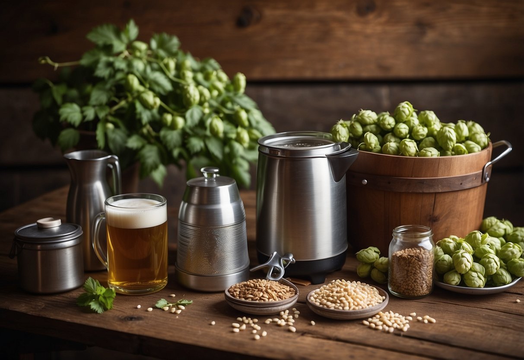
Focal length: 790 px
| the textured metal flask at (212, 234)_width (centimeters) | 10.3 |
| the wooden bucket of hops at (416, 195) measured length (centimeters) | 27.5 |
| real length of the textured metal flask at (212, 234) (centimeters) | 18.4 |
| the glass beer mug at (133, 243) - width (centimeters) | 11.1 |
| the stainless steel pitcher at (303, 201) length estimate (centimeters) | 22.1 |
